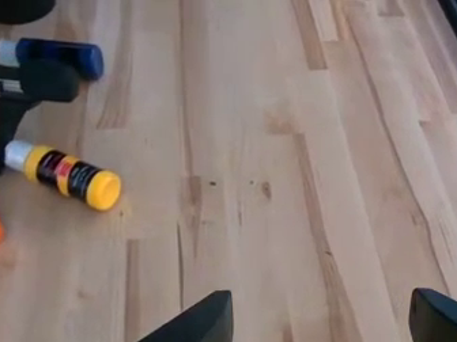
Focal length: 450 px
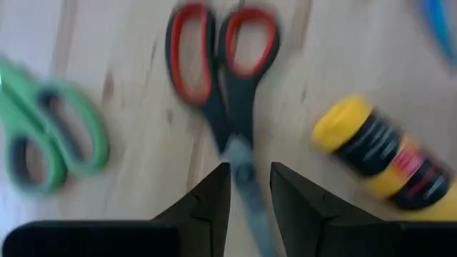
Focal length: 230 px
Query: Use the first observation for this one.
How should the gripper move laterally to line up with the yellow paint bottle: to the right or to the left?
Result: left
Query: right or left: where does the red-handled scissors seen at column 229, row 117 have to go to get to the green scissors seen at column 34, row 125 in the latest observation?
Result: left
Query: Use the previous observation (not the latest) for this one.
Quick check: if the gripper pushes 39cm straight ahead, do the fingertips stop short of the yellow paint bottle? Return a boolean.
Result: false
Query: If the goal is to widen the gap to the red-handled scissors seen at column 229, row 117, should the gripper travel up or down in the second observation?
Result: down
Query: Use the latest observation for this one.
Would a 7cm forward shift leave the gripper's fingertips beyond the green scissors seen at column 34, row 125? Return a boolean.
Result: true
